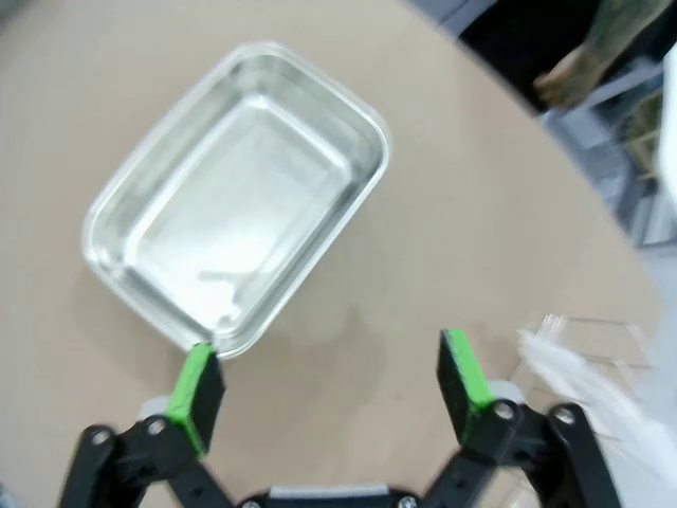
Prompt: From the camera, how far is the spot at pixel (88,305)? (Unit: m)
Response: That's 0.231 metres.

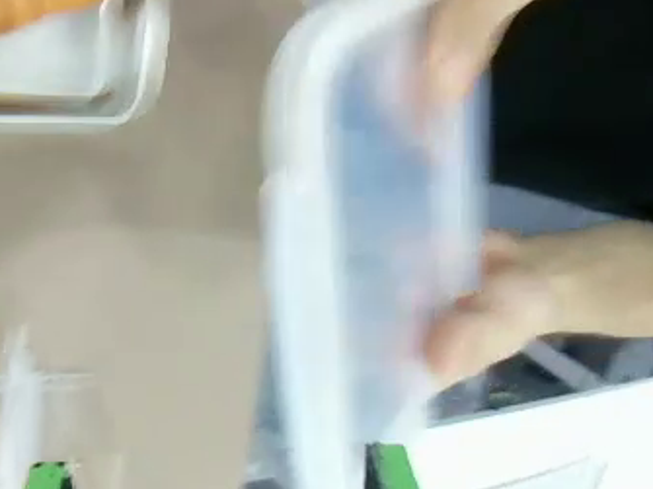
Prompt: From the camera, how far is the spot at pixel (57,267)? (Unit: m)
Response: That's 0.471 metres.

